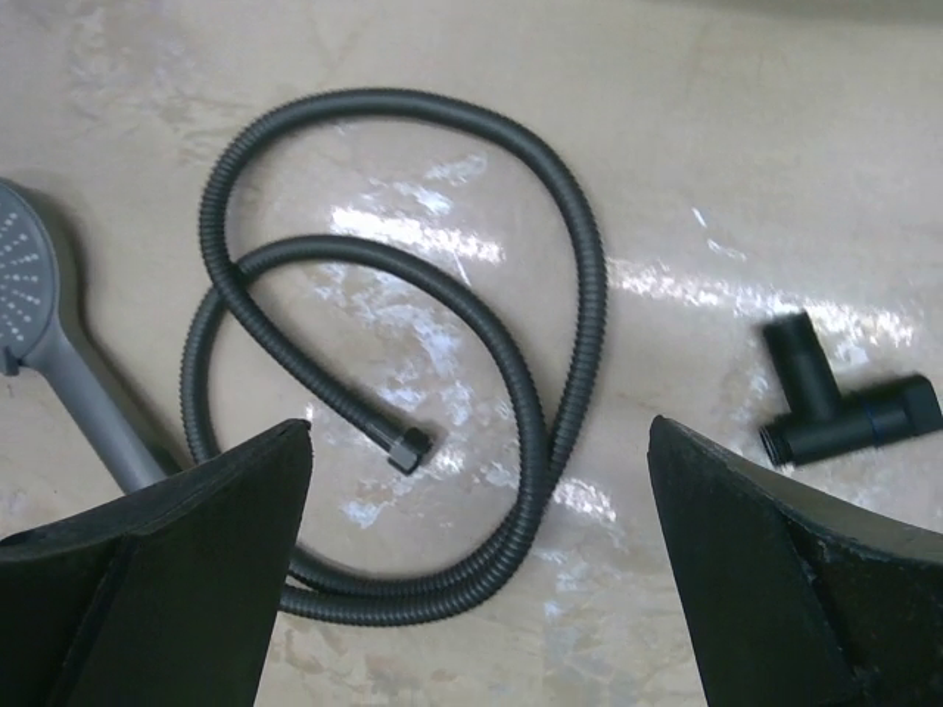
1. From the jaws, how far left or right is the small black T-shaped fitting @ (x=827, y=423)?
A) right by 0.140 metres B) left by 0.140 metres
A
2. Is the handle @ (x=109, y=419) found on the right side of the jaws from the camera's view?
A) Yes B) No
B
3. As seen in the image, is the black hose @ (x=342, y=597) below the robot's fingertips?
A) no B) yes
B
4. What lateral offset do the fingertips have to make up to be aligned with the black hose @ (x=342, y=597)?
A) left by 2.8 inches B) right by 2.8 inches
A
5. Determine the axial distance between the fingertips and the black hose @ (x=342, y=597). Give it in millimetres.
15 millimetres
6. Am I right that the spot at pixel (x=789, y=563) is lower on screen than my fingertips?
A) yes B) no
A
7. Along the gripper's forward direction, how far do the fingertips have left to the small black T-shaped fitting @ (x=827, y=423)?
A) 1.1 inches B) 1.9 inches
B
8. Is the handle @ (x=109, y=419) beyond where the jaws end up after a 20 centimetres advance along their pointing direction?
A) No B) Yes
A
